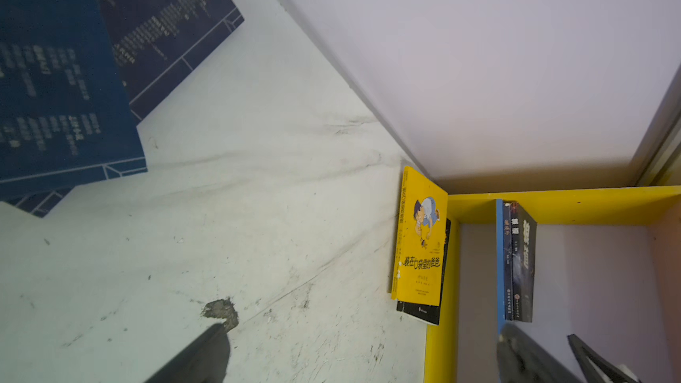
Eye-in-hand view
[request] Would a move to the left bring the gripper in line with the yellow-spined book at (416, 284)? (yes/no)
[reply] no
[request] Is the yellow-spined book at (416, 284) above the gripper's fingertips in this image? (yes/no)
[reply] yes
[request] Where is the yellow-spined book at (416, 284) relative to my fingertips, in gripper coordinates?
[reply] right: 8.9 cm; down: 25.3 cm; forward: 27.4 cm
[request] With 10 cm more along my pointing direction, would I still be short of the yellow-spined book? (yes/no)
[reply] yes
